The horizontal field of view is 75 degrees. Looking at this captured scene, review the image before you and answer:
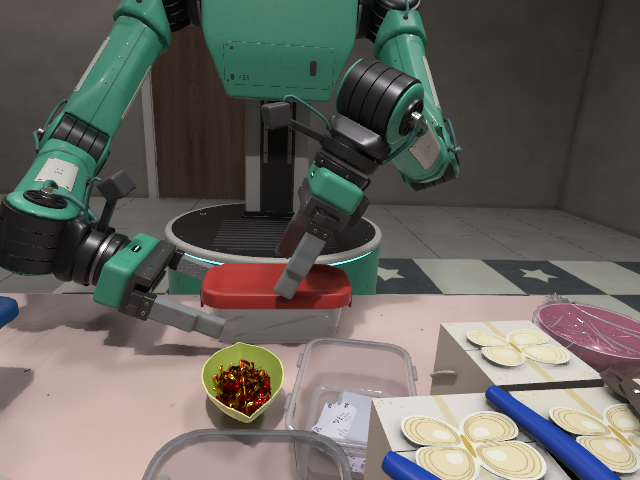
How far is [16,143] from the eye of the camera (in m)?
2.480

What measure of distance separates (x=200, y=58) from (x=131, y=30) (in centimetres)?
180.6

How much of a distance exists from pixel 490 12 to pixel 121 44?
96.81 inches

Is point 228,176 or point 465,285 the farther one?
point 228,176

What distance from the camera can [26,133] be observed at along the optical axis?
246.9 centimetres

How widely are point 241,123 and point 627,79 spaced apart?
7.460ft

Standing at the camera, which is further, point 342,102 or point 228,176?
point 228,176

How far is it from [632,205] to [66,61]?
10.889 ft

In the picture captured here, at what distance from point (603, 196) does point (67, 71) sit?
10.750ft

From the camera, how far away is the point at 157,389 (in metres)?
0.391

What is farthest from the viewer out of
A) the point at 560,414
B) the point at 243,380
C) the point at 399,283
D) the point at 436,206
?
the point at 436,206

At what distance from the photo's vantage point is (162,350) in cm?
45.2

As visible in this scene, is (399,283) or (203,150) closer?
(399,283)

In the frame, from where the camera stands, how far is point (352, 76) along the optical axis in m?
0.416

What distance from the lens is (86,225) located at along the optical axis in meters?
0.437

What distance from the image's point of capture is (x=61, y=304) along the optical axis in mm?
540

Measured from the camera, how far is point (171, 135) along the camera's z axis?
2555 millimetres

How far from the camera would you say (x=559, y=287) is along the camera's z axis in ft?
5.003

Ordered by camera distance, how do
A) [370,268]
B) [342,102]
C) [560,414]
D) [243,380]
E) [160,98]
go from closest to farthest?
[560,414] < [243,380] < [342,102] < [370,268] < [160,98]

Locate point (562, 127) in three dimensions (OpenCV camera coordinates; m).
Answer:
(1.625, -0.754, 2.783)

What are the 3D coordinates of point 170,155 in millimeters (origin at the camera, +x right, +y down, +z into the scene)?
(-932, -527, 2589)

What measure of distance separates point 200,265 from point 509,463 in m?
0.429

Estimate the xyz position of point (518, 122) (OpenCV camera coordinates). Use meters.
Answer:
(1.311, -0.776, 2.743)
